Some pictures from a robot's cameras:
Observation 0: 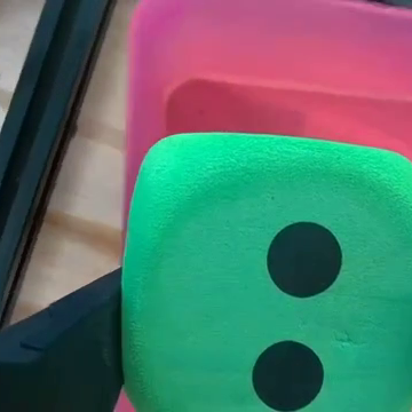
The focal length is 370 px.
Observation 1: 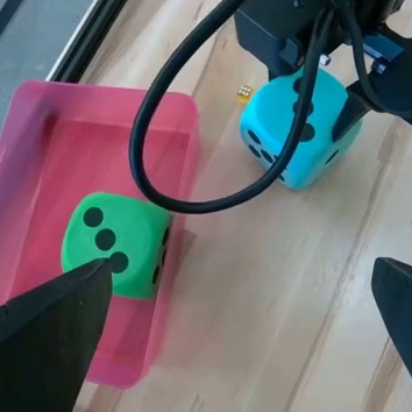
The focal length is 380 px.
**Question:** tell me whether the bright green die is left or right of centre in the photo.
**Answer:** left

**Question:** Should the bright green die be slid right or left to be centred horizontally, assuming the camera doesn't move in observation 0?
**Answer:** left

